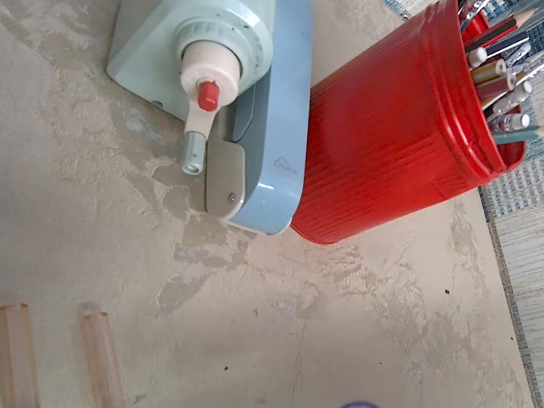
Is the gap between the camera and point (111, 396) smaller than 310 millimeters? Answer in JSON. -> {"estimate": true}
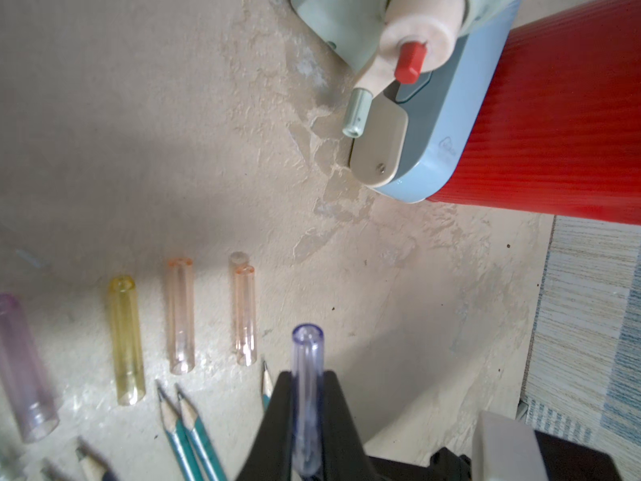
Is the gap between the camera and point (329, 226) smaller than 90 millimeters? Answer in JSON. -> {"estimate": false}
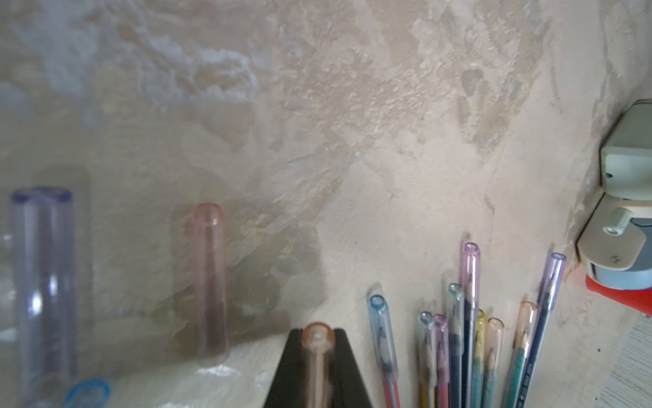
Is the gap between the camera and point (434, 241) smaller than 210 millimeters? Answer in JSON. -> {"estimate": true}
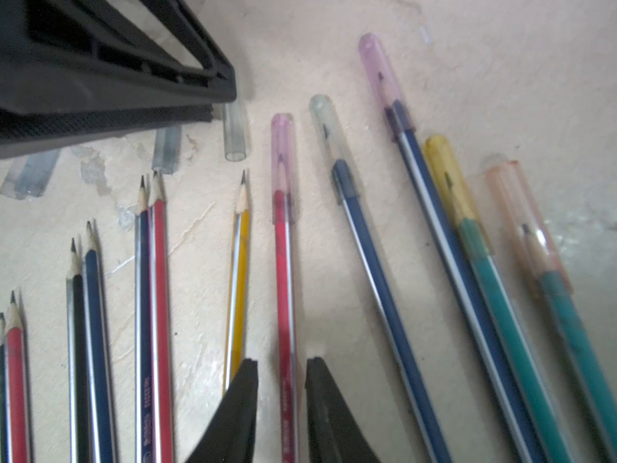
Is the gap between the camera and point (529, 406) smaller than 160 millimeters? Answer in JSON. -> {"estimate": true}
